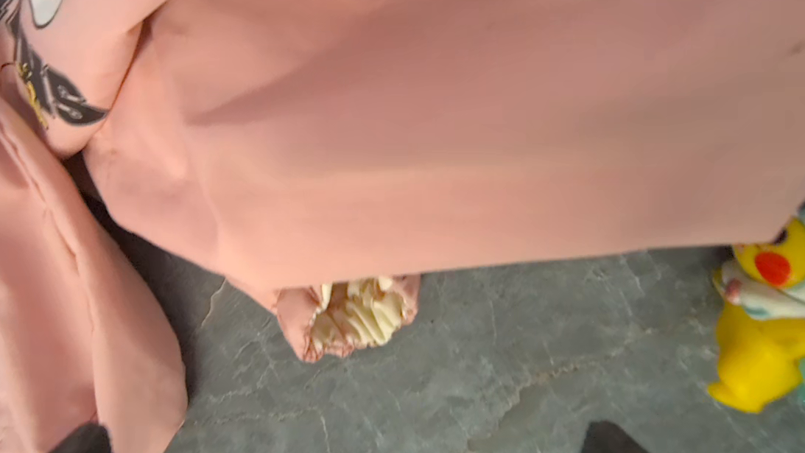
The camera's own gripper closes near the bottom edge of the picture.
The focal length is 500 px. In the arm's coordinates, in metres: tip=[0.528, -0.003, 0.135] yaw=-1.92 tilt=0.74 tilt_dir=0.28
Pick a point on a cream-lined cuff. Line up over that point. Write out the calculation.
Cream-lined cuff: pixel (350, 314)
Going straight down, the gripper lands at: (481, 330)
Error right in the image ≈ -0.051 m
Error up in the image ≈ 0.005 m
Image right, in the arm's axes = (cos(yaw), sin(yaw)) = (cos(-1.92), sin(-1.92)) = (-0.342, -0.940)
Image up, in the arm's axes = (-sin(yaw), cos(yaw)) = (0.940, -0.342)
Move = error right · image right + error up · image up = -0.051 · (-0.342, -0.940) + 0.005 · (0.940, -0.342) = (0.022, 0.046) m
Goal = tip + move = (0.528, -0.003) + (0.022, 0.046) = (0.550, 0.043) m
Length of the move = √(0.022² + 0.046²) = 0.051 m
Lined up already (within 0.02 m)? 0.051 ≥ 0.02, so no
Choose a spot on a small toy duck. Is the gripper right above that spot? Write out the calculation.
Small toy duck: pixel (803, 307)
Going straight down, the gripper lands at: (481, 330)
Error right in the image ≈ 0.091 m
Error up in the image ≈ 0.019 m
Image right, in the arm's axes = (cos(yaw), sin(yaw)) = (cos(-1.92), sin(-1.92)) = (-0.342, -0.940)
Image up, in the arm's axes = (-sin(yaw), cos(yaw)) = (0.940, -0.342)
Move = error right · image right + error up · image up = 0.091 · (-0.342, -0.940) + 0.019 · (0.940, -0.342) = (-0.013, -0.092) m
Goal = tip + move = (0.528, -0.003) + (-0.013, -0.092) = (0.515, -0.095) m
Length of the move = √((-0.013)² + (-0.092)²) = 0.093 m
Lined up (within 0.02 m)? 0.093 ≥ 0.02, so no
